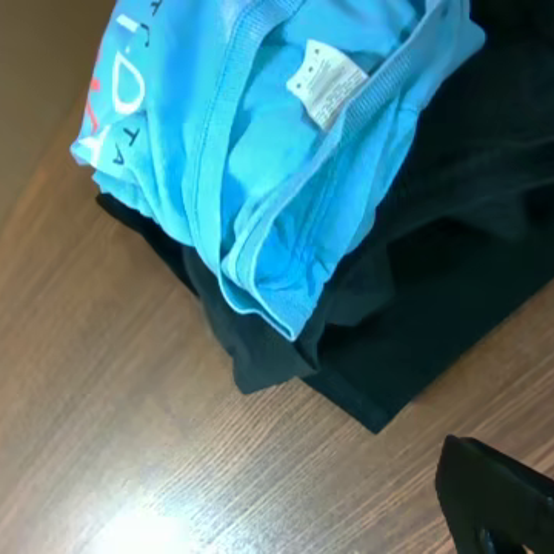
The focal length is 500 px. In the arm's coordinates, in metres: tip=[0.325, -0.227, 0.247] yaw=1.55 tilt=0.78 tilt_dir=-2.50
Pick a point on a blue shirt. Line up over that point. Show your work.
Blue shirt: at (259, 139)
Going straight down, the gripper lands at: (414, 391)
Error right in the image ≈ -0.042 m
Error up in the image ≈ 0.119 m
Image right, in the arm's axes = (cos(yaw), sin(yaw)) = (cos(1.55), sin(1.55)) = (0.021, 1.000)
Image up, in the arm's axes = (-sin(yaw), cos(yaw)) = (-1.000, 0.021)
Move = error right × image right + error up × image up = -0.042 × (0.021, 1.000) + 0.119 × (-1.000, 0.021) = (-0.120, -0.040) m
New position = tip + move = (0.325, -0.227) + (-0.120, -0.040) = (0.205, -0.267) m
Distance to move = √((-0.120)² + (-0.040)²) = 0.126 m
Lined up before moving (within 0.02 m)? 0.126 ≥ 0.02, so no
